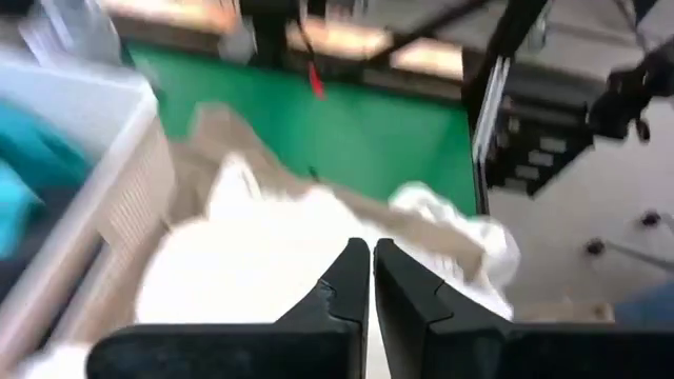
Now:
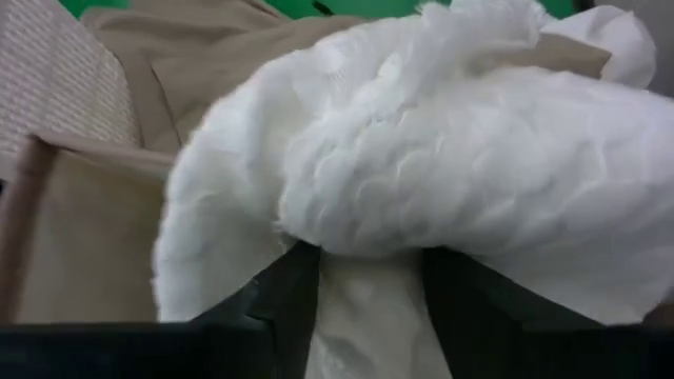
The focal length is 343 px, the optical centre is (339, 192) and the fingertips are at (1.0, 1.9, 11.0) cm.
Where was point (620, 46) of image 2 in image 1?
[493, 248]
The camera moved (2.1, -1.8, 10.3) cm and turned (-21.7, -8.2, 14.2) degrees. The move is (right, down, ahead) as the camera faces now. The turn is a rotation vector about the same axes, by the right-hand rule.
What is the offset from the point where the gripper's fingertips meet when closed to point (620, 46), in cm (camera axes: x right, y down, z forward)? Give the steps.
Match in image 1: (493, 248)
Lens distortion: small
With the camera's turn undone = (493, 248) rotated by (21.7, 8.2, -14.2) degrees = (556, 65)
Disparity in x = 556 − 620 = -64 px
Pixels from centre = 556 − 339 = 217 px
Depth = (focal length × move right − pixels from centre × move ahead) ÷ disparity = (343 × 2.1 − 217 × 10.3) ÷ (-64) = (720.3 − 2235.1) ÷ (-64) = -1514.8 ÷ (-64) = 23.7 cm
Right of the camera ≈ 19.7 cm
Down from the camera ≈ -10.3 cm
Offset = (right, down, depth) − fingertips = (19.7, -10.3, 23.7) − (1.0, 1.9, 11.0) = (18.7, -12.2, 12.7) cm
Between the fingers? no
